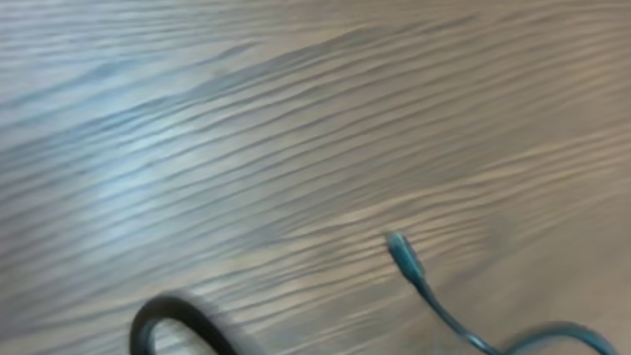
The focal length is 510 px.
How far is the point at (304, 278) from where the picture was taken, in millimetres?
326 mm

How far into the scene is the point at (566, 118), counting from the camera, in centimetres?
44.4 cm

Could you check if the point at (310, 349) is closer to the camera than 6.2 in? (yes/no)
no

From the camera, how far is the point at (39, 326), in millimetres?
263 mm

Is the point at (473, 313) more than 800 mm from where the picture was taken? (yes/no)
no

